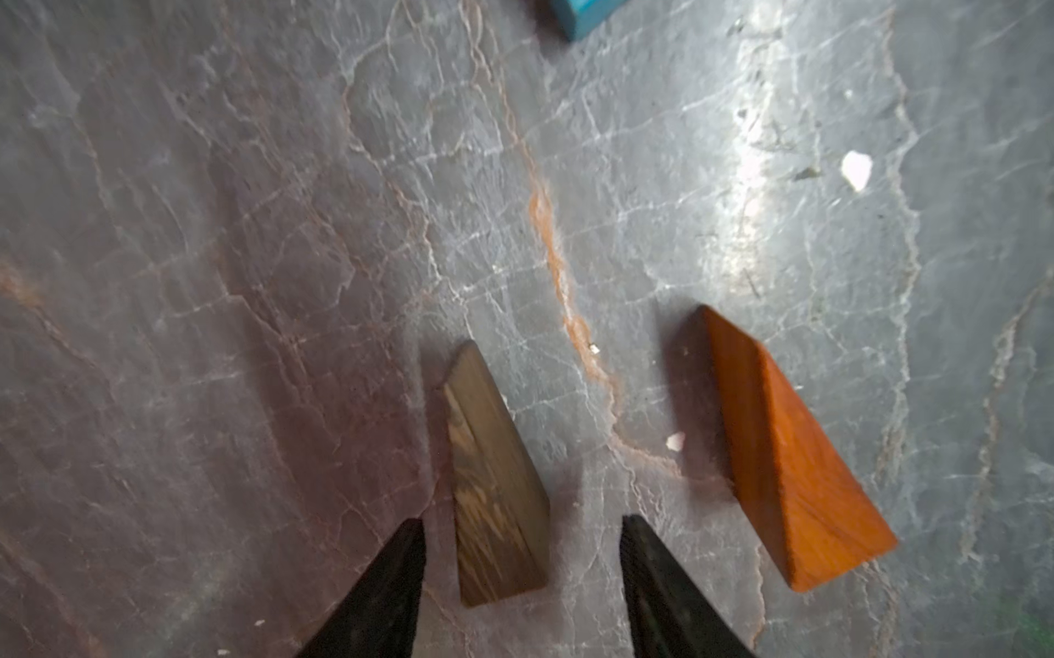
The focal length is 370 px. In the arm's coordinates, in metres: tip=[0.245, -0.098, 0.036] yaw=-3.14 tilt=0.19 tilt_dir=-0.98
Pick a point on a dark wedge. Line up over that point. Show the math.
Dark wedge: pixel (496, 485)
Spot straight below the gripper: (523, 535)
Offset right in the picture ≈ -0.006 m
Offset up in the picture ≈ 0.016 m
Picture right, in the arm's axes = (cos(yaw), sin(yaw)) = (cos(-3.14), sin(-3.14)) = (-1.000, -0.002)
Picture up, in the arm's axes = (-sin(yaw), cos(yaw)) = (0.002, -1.000)
Move = offset right × picture right + offset up × picture up = -0.006 × (-1.000, -0.002) + 0.016 × (0.002, -1.000) = (0.006, -0.016) m
New position = tip + move = (0.245, -0.098) + (0.006, -0.016) = (0.251, -0.114) m
Distance to move = √(0.006² + (-0.016)²) = 0.017 m
Lined up before moving (within 0.02 m)? 0.017 < 0.02, so yes
